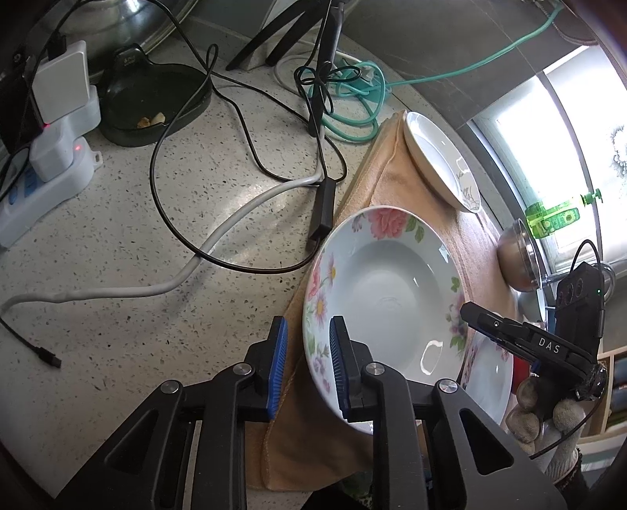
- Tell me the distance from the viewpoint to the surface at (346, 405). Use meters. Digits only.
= 0.066
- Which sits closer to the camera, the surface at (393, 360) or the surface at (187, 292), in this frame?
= surface at (187, 292)
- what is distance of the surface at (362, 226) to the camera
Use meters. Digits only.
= 0.170
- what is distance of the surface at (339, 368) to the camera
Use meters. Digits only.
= 0.086
